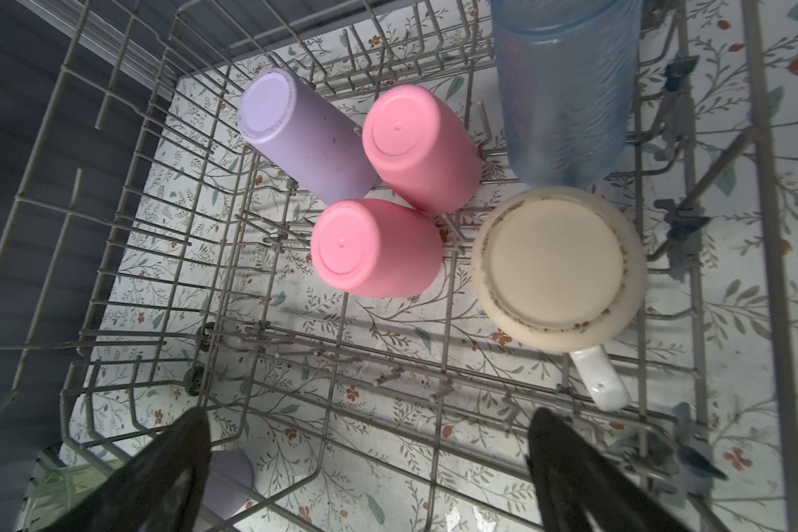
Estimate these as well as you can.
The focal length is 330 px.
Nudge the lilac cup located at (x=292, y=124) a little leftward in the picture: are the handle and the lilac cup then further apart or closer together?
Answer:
further apart
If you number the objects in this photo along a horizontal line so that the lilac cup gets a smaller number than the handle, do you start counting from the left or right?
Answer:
left
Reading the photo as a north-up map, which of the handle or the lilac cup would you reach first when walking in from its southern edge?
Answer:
the handle
